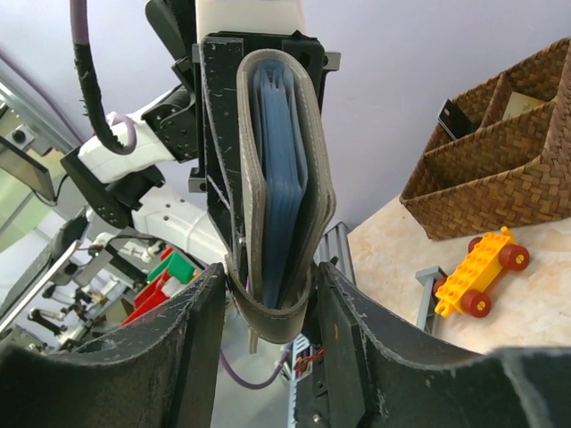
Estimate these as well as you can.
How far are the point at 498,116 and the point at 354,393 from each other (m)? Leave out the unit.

0.569

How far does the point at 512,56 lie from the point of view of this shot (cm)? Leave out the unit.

66.9

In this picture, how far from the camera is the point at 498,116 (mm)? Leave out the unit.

542

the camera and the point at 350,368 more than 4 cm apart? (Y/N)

Y

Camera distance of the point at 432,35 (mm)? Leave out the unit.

663

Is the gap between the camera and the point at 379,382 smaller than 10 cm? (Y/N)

Y

